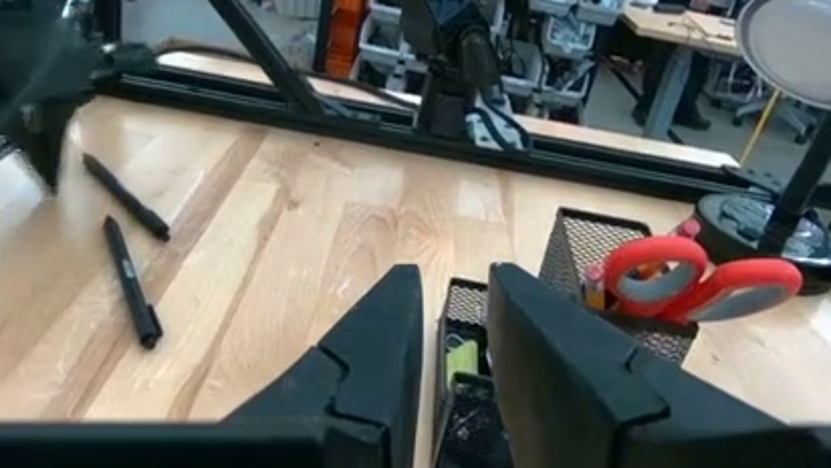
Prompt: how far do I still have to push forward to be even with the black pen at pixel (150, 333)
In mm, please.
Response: 211 millimetres.

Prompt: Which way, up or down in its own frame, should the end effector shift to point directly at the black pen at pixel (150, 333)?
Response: Down.

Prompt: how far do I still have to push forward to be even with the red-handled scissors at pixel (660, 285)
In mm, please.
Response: 134 millimetres.

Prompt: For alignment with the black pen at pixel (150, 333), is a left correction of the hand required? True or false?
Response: True.

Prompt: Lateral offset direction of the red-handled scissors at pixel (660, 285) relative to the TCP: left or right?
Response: Right.

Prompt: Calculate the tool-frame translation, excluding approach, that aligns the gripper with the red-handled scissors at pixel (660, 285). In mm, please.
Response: Right: 98 millimetres and down: 76 millimetres.

